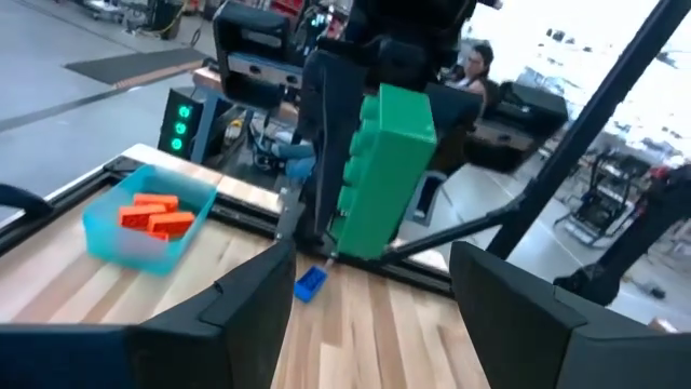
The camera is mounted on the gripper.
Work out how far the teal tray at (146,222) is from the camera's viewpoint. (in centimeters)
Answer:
About 53 centimeters
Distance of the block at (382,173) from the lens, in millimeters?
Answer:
About 122 millimeters
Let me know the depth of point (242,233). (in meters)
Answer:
About 0.64 meters
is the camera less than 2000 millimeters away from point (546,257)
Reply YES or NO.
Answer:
NO
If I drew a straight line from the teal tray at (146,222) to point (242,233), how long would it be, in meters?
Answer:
About 0.16 meters
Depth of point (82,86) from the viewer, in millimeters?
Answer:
About 3012 millimeters
